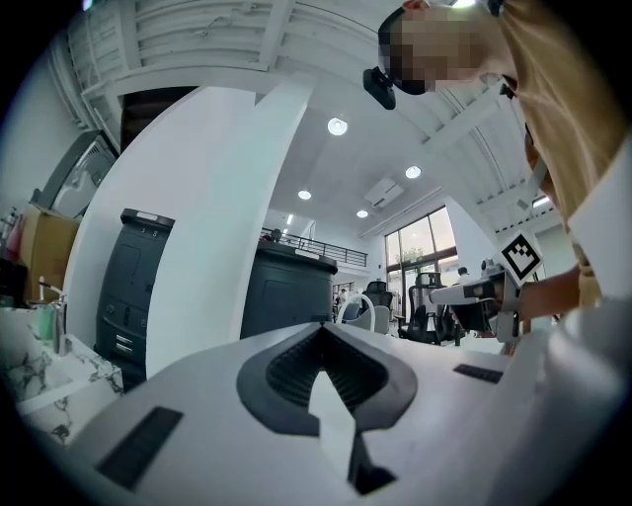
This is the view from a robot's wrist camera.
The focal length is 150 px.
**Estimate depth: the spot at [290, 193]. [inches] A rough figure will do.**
The depth is 222 inches.

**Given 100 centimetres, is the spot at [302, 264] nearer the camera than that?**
yes

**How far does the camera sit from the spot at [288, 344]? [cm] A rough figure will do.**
It's about 7 centimetres away.

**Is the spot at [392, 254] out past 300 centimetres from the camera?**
yes

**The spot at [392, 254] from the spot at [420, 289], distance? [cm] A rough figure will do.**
554 centimetres

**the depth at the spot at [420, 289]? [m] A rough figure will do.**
I'd estimate 1.51 metres.

